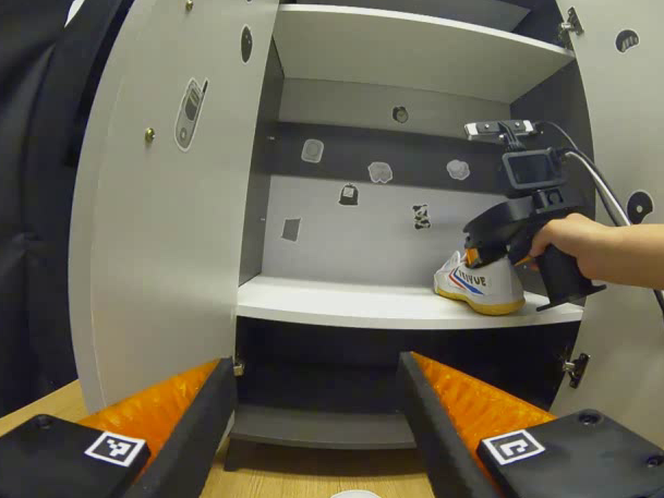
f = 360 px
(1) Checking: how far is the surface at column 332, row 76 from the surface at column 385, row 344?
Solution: around 61.6 centimeters
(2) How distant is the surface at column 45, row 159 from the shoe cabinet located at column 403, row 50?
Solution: around 92.2 centimeters
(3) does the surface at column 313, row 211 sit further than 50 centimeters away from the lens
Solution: yes
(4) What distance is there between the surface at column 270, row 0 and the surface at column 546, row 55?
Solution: around 44.6 centimeters
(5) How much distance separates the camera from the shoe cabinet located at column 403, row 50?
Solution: around 47.5 centimeters
